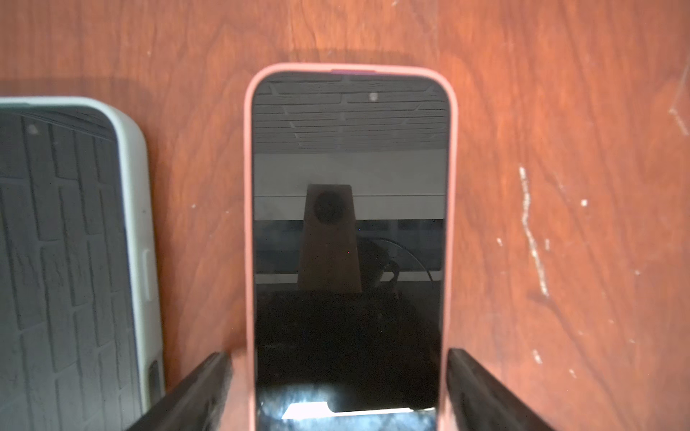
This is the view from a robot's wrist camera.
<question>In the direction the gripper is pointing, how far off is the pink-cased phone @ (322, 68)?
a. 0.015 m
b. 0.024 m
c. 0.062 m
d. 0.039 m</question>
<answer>d</answer>
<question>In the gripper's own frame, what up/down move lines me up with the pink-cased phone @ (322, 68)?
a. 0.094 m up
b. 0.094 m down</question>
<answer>a</answer>
